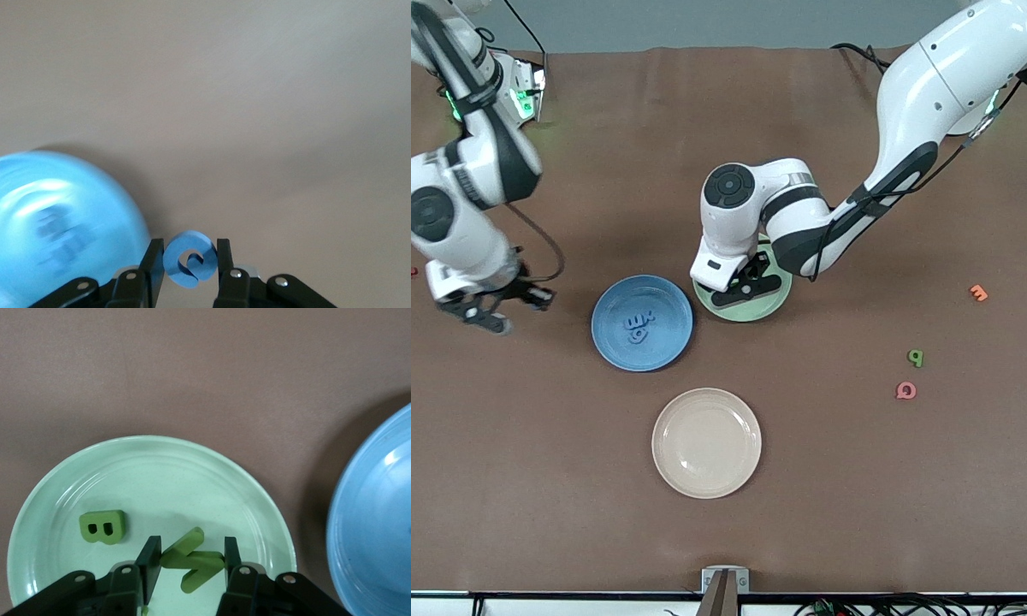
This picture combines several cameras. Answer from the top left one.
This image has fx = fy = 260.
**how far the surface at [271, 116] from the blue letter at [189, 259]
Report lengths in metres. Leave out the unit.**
0.153

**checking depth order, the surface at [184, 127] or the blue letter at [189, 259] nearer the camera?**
blue letter at [189, 259]

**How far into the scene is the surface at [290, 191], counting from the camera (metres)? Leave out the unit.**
0.255

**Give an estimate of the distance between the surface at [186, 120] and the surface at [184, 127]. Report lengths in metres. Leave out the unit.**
0.007

